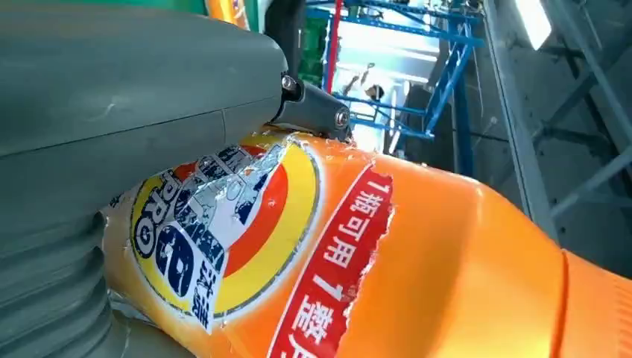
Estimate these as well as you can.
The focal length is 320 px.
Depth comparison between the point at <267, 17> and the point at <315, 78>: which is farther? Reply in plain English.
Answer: the point at <315, 78>
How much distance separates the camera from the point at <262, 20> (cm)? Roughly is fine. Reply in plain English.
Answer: Depth: 107 cm.
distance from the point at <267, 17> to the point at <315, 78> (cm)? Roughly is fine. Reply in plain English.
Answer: Roughly 255 cm.
